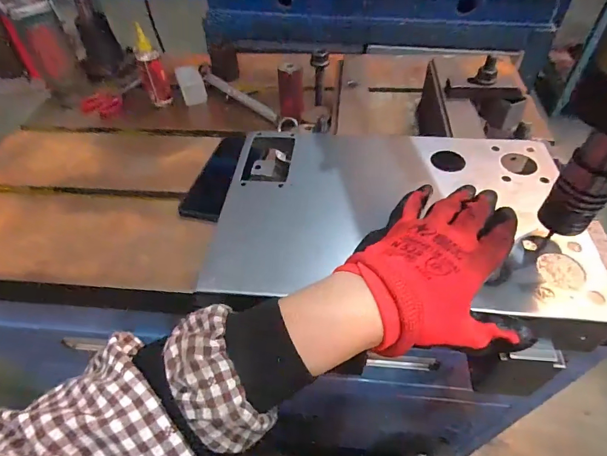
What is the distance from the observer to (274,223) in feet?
1.08

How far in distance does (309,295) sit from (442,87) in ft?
1.47

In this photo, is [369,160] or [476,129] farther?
[476,129]

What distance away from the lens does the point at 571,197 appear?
254 millimetres

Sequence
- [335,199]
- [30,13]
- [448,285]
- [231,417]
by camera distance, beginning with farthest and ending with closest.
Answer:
[30,13], [335,199], [448,285], [231,417]

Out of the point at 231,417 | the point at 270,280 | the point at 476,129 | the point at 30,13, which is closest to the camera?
the point at 231,417

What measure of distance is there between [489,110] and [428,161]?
24.8 cm

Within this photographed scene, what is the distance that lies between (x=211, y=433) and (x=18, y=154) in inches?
26.27

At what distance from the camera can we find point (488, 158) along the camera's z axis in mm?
368

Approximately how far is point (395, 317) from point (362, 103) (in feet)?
1.27

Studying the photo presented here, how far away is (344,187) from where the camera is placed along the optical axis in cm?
35.2

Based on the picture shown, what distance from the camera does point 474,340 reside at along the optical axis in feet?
0.79

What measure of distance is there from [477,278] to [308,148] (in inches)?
8.51

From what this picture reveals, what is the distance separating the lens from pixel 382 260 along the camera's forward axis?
0.792ft

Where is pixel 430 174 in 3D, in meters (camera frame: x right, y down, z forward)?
(0.119, -0.050, 0.353)

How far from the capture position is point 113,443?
188 mm

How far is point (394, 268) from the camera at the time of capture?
0.23 m

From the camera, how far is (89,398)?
203 millimetres

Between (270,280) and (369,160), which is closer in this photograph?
(270,280)

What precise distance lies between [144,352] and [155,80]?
1.869 feet

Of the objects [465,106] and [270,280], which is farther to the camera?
[465,106]

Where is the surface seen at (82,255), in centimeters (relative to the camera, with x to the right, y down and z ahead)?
(-27.4, 3.4, 46.8)

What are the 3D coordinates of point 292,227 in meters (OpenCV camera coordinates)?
(-0.010, 0.000, 0.329)
